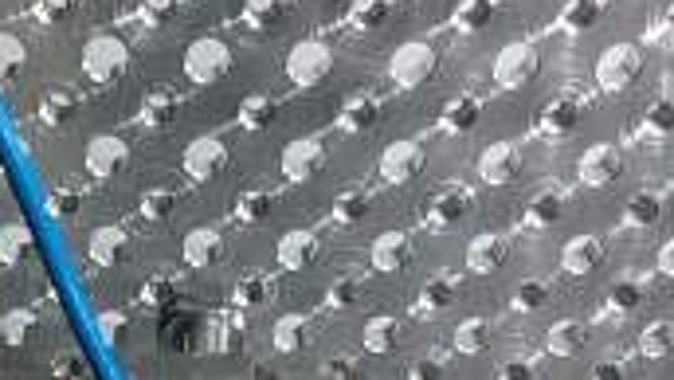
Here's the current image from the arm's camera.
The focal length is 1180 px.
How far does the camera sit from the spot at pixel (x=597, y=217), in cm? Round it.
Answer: about 25 centimeters
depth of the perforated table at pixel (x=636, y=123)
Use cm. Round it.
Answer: about 25 centimeters
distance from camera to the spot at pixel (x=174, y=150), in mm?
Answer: about 240 millimeters
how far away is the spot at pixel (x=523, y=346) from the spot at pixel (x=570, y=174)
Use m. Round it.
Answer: about 0.04 meters
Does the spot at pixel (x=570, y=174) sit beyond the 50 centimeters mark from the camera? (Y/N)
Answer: N
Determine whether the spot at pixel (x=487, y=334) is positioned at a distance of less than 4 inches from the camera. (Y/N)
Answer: N
